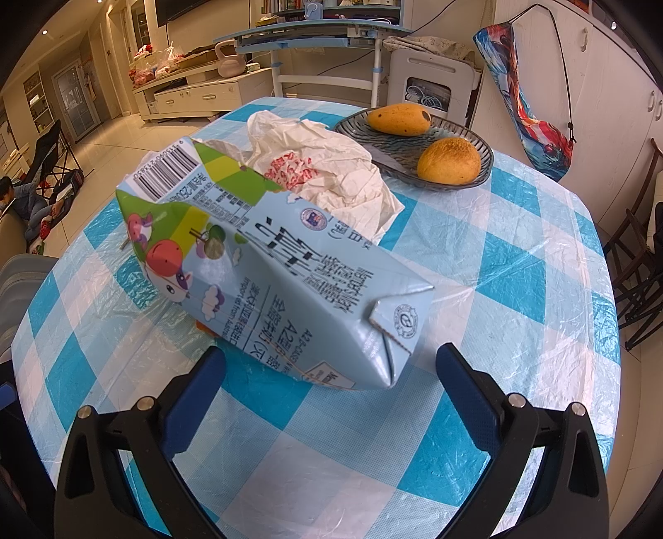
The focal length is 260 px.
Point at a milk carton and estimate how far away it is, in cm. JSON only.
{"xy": [274, 269], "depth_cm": 7.3}
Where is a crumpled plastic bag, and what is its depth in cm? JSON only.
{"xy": [331, 166], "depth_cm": 11.8}
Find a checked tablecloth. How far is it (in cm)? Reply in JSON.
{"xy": [497, 314], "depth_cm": 11.9}
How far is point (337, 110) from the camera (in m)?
0.266
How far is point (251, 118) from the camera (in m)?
0.132
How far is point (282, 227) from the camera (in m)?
0.084
